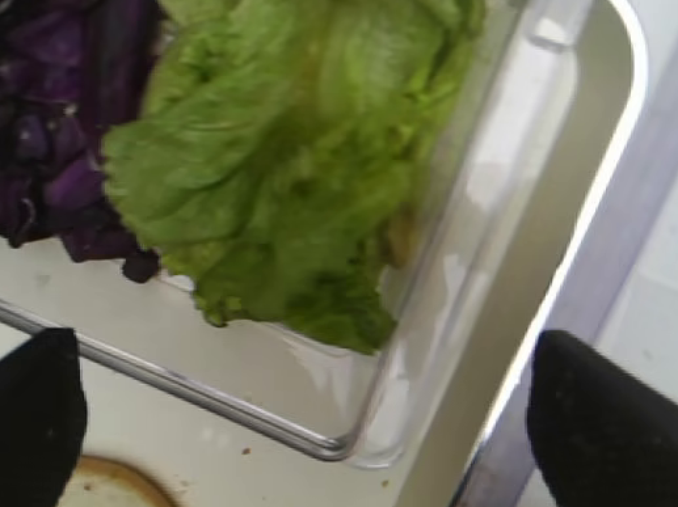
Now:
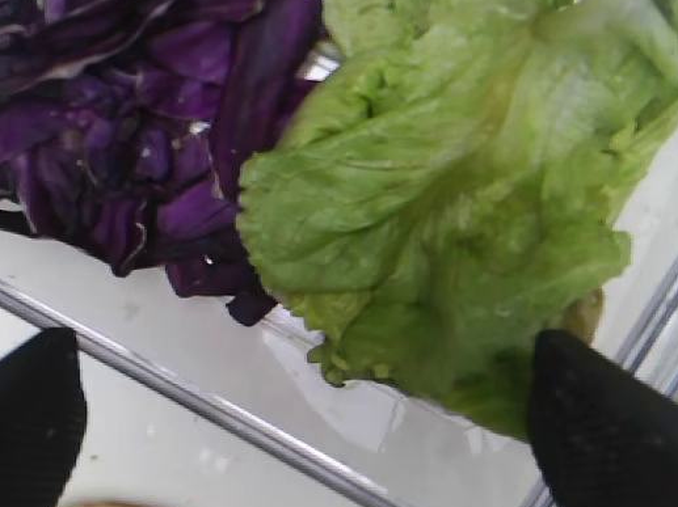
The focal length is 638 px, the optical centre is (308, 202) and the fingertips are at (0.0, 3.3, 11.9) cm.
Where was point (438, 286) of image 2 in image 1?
[276, 226]
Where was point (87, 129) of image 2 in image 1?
out of view
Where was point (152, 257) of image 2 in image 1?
[46, 228]
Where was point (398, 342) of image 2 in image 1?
[246, 277]
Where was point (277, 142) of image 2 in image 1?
[137, 114]
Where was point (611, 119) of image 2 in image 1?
[413, 66]
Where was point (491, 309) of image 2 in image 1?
[306, 239]
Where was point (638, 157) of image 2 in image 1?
[431, 97]
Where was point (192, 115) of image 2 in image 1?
[61, 98]
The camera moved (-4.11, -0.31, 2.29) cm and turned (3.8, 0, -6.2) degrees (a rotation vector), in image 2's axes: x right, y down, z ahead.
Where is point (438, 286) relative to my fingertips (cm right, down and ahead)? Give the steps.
Same point in image 1: (276, 226)
Lens distortion: small
With the camera's turn undone = (276, 226) rotated by (-3.8, 0, 6.2) degrees = (271, 265)
Parallax in x = 271 - 438 = -167 px
Pixels from centre = 271 - 308 = -37 px
Depth = (focal length × move right - pixels from centre × move ahead) / parallax = (638 × (-4.11) - (-37) × 2.29) / (-167) = (-2622.18 - (-84.73)) / (-167) = -2537.45 / (-167) = 15.2 cm
Right of the camera = (x - centre x) × depth / focal length = (438 - 308) × 15.2 / 638 = 3.1 cm
Down from the camera = (y - centre y) × depth / focal length = (286 - 202) × 15.2 / 638 = 2.0 cm
Offset = (right, down, depth) - fingertips = (3.1, 2.0, 15.2) - (0.0, 3.3, 11.9) = (3.1, -1.3, 3.3) cm
Would the fingertips close on that exact spot? no
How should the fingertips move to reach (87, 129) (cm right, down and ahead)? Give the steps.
Same point in image 1: out of view, so can't triangulate
Depth by eye ≈ 17.3 cm
Right of the camera = (x - centre x) × depth / focal length = (87 - 308) × 17.3 / 638 = -6.0 cm
Down from the camera = (y - centre y) × depth / focal length = (129 - 202) × 17.3 / 638 = -2.0 cm
Offset = (right, down, depth) - fingertips = (-6.0, -2.0, 17.3) - (0.0, 3.3, 11.9) = (-6.0, -5.3, 5.4) cm
Would the fingertips close on that exact spot? no
